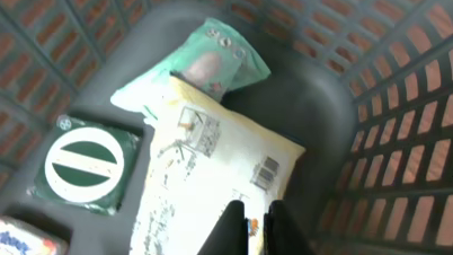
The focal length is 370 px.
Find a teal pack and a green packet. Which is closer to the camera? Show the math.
Teal pack: at (216, 61), depth ≈ 32.1 cm
Green packet: at (86, 169), depth ≈ 27.8 cm
Depths: 27.8 < 32.1
Answer: green packet
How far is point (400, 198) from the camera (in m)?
0.218
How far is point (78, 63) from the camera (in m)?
0.287
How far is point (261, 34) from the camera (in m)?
0.360
